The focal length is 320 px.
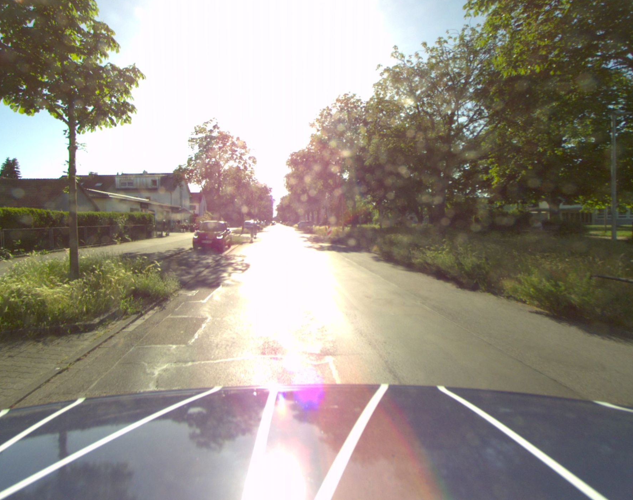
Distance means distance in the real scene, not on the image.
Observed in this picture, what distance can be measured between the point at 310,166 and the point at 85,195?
19.6 metres

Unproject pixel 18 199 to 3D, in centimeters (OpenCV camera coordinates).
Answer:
(-1915, -319, 1820)

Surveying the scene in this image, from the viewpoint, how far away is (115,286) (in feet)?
18.7

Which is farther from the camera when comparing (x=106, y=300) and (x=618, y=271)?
(x=618, y=271)

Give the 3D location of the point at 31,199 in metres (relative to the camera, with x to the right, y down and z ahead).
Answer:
(-18.35, -3.18, 18.31)

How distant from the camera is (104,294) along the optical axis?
5.41 metres

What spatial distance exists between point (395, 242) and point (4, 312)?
12154mm

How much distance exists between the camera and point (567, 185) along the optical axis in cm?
1947

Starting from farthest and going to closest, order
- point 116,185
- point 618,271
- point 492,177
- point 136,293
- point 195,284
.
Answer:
point 116,185 → point 492,177 → point 195,284 → point 618,271 → point 136,293

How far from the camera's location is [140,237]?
70.5ft

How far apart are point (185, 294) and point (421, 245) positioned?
8.78 m

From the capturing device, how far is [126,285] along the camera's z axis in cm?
576

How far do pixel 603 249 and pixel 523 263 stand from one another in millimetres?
3546

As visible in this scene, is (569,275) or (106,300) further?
(569,275)

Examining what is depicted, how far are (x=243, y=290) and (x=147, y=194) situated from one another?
50093mm

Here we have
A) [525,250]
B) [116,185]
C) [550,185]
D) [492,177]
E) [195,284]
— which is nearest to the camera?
[195,284]

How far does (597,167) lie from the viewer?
769 inches

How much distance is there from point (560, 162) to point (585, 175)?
1.62 metres

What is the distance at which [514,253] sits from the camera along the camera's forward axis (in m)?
10.00

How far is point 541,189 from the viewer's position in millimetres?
23138

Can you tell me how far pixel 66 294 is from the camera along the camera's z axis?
5300 mm

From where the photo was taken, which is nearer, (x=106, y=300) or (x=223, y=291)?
(x=106, y=300)

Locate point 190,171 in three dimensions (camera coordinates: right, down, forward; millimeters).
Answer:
(-8730, -5374, 20735)
